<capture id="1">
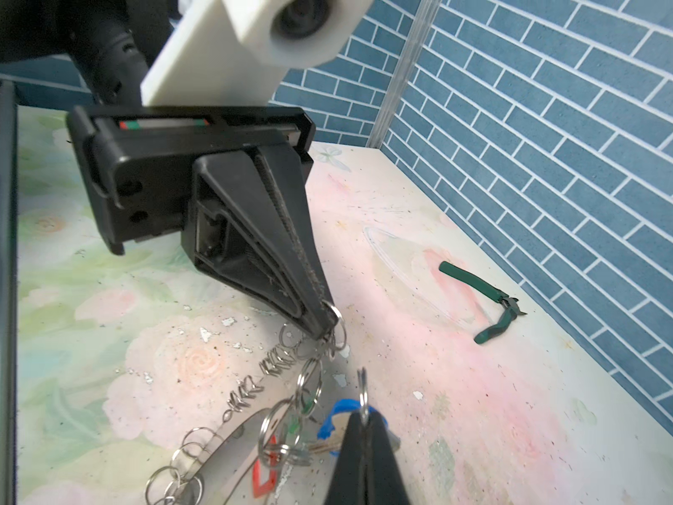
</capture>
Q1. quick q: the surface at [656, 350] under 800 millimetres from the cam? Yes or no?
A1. Yes.

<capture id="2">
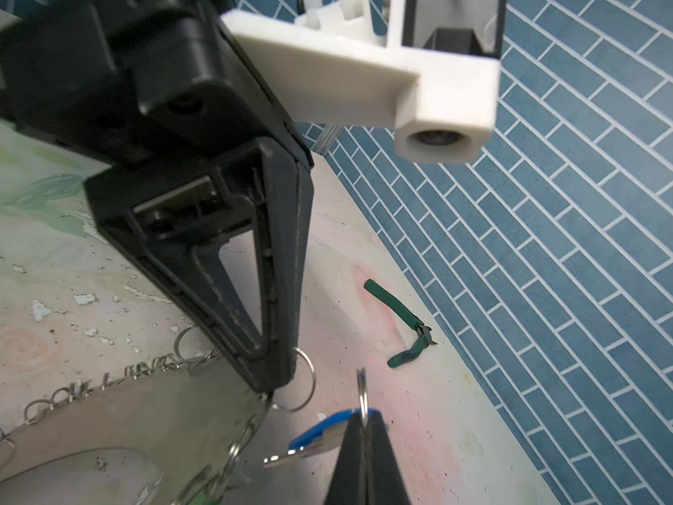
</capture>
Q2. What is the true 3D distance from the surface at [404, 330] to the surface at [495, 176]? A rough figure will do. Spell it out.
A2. Three hundred sixty-two millimetres.

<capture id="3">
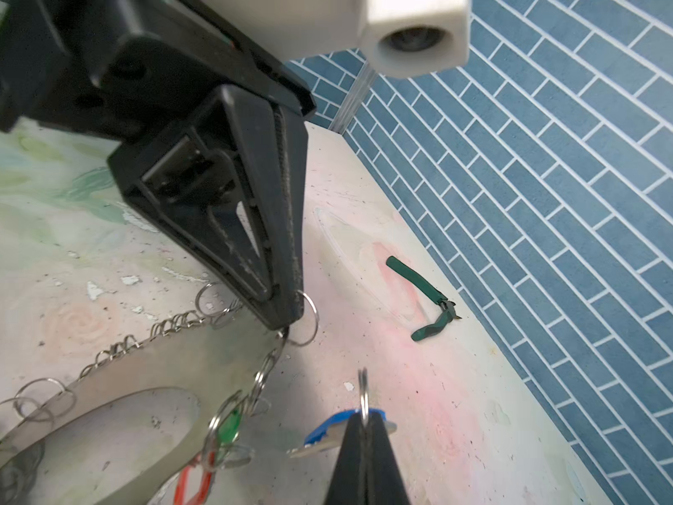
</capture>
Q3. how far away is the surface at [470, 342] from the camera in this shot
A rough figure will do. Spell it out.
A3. Four hundred ninety-nine millimetres.

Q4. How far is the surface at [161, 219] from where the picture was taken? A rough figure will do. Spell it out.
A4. One hundred twenty-one millimetres.

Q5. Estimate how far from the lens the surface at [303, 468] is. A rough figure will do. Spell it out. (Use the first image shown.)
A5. Two hundred thirty-four millimetres.

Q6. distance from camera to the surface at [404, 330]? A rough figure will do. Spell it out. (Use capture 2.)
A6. Five hundred two millimetres.

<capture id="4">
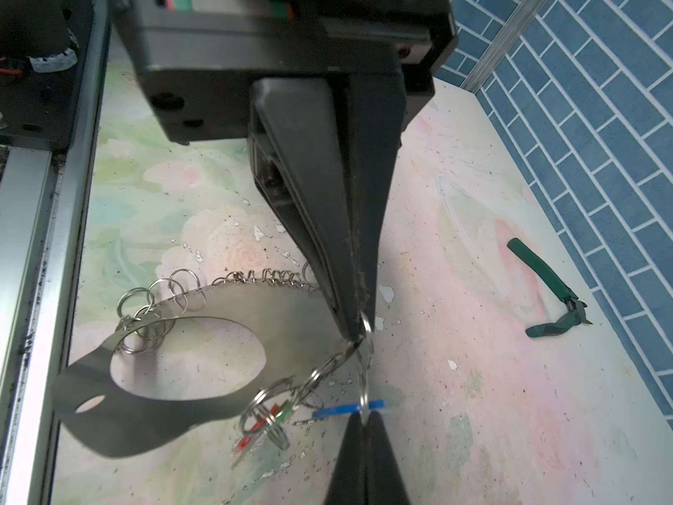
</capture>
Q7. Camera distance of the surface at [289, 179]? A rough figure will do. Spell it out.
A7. Eighty-six millimetres.

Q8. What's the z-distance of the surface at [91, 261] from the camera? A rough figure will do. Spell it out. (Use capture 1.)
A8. Three hundred seven millimetres.

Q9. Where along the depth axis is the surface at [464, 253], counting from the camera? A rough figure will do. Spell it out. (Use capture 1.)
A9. Five hundred ninety millimetres.

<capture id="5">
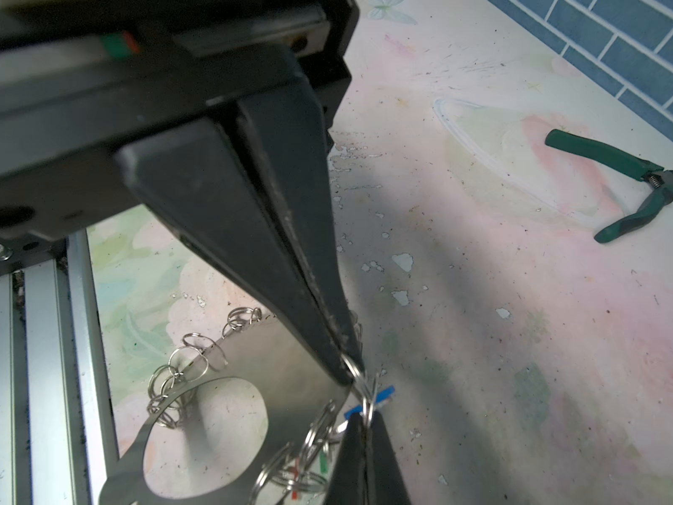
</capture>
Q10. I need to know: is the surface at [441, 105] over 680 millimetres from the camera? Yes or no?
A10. No.

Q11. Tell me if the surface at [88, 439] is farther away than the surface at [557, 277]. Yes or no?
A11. No.

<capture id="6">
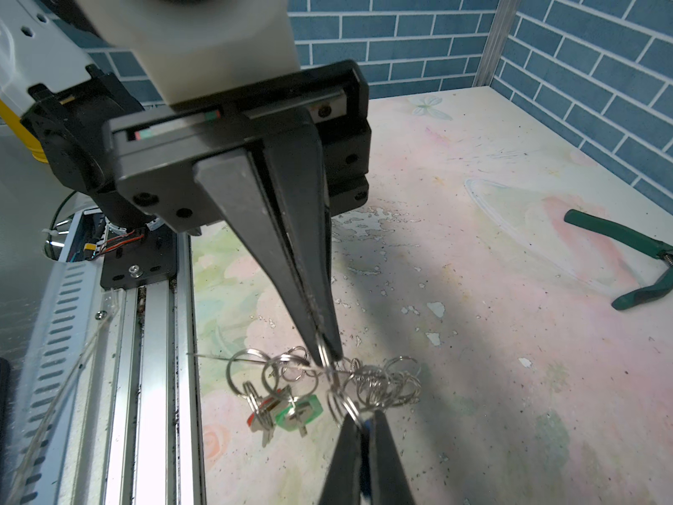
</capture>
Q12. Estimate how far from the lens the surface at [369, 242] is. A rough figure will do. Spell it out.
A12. Three hundred seventy-five millimetres.

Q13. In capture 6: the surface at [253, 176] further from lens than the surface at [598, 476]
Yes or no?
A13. No.

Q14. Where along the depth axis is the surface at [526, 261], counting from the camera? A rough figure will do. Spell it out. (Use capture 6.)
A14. Three hundred fifty-six millimetres.

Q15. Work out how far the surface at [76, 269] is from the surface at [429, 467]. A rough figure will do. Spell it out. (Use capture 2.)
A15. Four hundred seven millimetres.

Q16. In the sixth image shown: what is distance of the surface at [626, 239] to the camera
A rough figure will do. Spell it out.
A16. Three hundred seventy-one millimetres.

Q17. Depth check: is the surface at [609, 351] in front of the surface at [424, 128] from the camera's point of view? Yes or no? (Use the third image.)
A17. Yes.

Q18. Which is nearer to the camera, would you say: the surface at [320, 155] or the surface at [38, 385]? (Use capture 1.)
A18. The surface at [38, 385].

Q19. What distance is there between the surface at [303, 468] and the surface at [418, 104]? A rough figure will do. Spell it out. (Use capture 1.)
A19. Eight hundred one millimetres.

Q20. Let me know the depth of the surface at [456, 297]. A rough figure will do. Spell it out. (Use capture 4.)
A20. Three hundred forty-three millimetres.

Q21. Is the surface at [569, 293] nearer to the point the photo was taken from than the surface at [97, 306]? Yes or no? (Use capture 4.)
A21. No.

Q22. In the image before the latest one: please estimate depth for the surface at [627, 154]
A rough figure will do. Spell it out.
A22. Three hundred twenty-eight millimetres.

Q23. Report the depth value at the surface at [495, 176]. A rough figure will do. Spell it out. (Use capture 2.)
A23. Five hundred eighty millimetres.

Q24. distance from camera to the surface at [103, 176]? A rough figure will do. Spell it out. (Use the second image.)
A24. One hundred millimetres.

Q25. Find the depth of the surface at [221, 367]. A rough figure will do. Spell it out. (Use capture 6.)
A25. Two hundred seventy-seven millimetres.

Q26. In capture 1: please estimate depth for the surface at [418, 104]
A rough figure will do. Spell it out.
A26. Seven hundred sixty-eight millimetres.

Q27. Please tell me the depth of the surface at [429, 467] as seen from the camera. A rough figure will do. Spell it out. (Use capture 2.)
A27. Three hundred thirty-two millimetres.

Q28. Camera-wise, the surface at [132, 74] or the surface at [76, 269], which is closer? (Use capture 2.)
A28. The surface at [132, 74].

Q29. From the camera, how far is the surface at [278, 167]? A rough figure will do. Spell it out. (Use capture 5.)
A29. Seventy-one millimetres.

